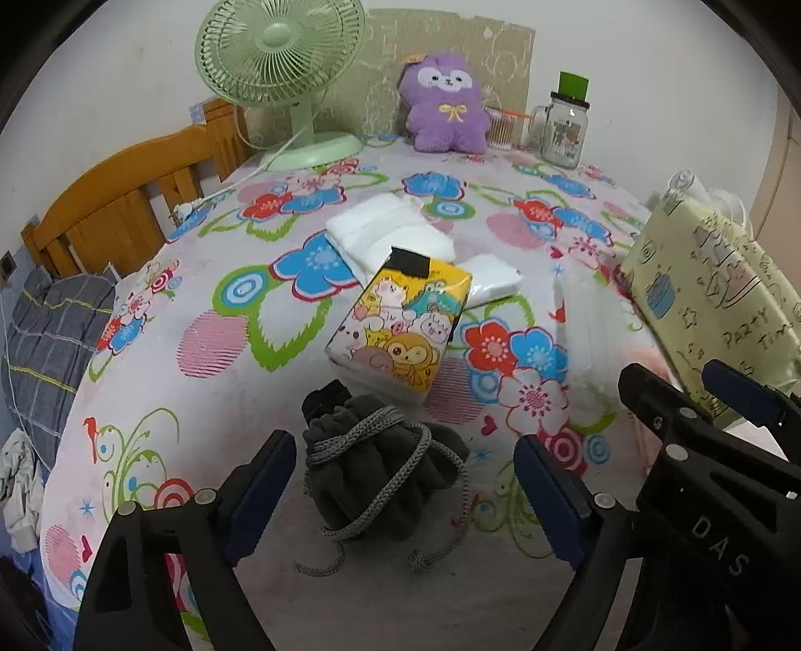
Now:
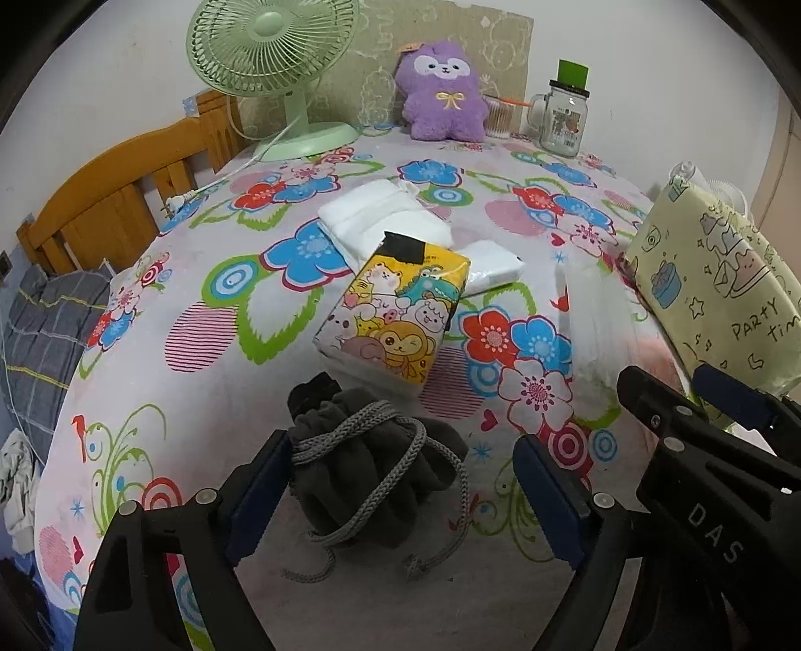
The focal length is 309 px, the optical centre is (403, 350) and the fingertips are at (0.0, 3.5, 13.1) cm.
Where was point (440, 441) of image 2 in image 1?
[444, 443]
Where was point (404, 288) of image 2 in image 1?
[410, 301]
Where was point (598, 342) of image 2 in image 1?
[593, 352]
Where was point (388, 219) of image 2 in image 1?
[394, 233]
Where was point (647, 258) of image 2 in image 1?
[642, 270]
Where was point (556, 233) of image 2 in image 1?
[555, 245]
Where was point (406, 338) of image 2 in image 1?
[412, 349]
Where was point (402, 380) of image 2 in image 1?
[408, 388]
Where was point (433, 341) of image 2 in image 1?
[437, 351]
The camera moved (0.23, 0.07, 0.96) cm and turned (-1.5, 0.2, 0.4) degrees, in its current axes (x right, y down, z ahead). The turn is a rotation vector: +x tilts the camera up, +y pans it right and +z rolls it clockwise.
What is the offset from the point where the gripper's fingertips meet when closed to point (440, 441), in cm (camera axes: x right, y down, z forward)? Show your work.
Same point in image 1: (444, 443)
Lens distortion: small
Without the rotation = (444, 443) rotated by (1.5, -0.2, -0.4) degrees = (443, 434)
Shift in y = 434 - 441 = -7 px, too small to triangulate
Estimated depth: about 10.6 cm
Right of the camera = (x - centre x) * depth / focal length = (440 - 403) * 10.6 / 309 = 1.3 cm
Down from the camera = (y - centre y) * depth / focal length = (441 - 350) * 10.6 / 309 = 3.1 cm
From the fingertips = (right, down, depth) - fingertips = (1.3, 3.1, 10.6) - (0.0, 3.5, 13.1) = (1.3, -0.4, -2.5) cm
Is that point where the fingertips would close? yes
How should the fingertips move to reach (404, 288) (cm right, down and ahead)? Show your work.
Same point in image 1: (410, 301)
Lens distortion: small
Without the rotation = (410, 301) rotated by (1.5, -0.2, -0.4) degrees = (409, 293)
Shift in x = 409 - 404 = 5 px, too small to triangulate
Estimated depth: about 13.9 cm
Right of the camera = (x - centre x) * depth / focal length = (404 - 403) * 13.9 / 309 = 0.0 cm
Down from the camera = (y - centre y) * depth / focal length = (288 - 350) * 13.9 / 309 = -2.8 cm
From the fingertips = (right, down, depth) - fingertips = (0.0, -2.8, 13.9) - (0.0, 3.5, 13.1) = (0.0, -6.3, 0.8) cm
Is that point where the fingertips would close? no
